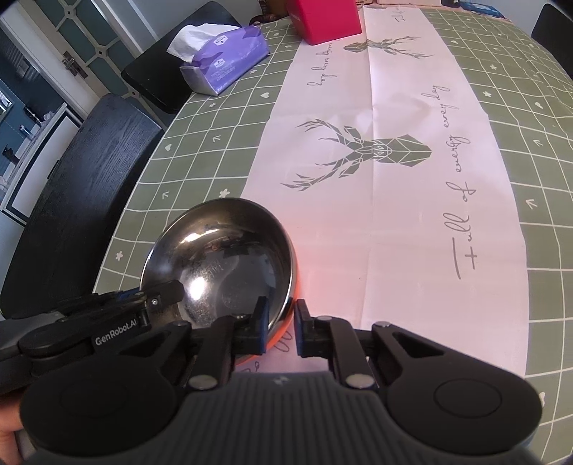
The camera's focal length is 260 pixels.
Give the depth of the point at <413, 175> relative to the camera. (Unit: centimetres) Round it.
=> 24
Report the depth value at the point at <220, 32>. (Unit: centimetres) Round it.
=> 39
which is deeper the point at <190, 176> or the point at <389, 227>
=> point at <190, 176>
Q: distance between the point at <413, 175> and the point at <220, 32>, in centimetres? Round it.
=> 44
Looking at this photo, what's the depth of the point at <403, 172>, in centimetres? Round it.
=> 25
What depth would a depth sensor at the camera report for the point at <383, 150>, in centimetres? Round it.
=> 27
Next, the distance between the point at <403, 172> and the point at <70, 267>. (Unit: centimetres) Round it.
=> 46
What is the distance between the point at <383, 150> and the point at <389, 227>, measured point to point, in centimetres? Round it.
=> 10
